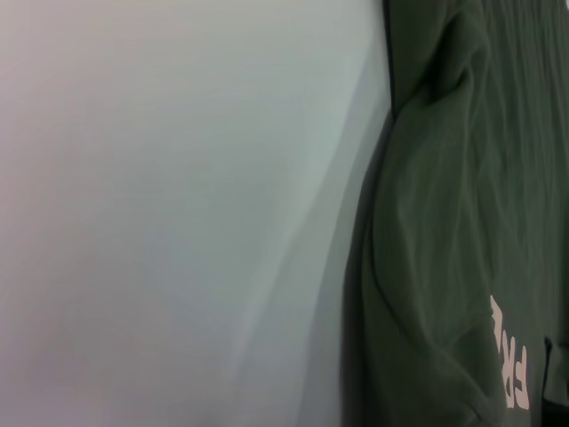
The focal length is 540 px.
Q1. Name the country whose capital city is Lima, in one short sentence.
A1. Lima is the capital of Peru.

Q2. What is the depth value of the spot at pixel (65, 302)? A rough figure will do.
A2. roughly 0.11 m

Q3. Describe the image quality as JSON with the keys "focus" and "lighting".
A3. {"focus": "soft and slightly blurry", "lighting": "dim and uneven"}

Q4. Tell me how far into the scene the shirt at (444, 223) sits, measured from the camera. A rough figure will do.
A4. roughly 0.24 m

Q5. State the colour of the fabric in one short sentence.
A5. The fabric is dark green.

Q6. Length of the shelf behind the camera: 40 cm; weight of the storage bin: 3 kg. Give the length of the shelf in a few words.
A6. 40 cm

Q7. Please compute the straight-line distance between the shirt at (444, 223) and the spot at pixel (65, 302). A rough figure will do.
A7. roughly 0.17 m

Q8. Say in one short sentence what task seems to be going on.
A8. A piece of clothing on a pale surface seems to be being handled, perhaps to fold or straighten it.

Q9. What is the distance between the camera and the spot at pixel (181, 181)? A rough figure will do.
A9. roughly 0.14 m

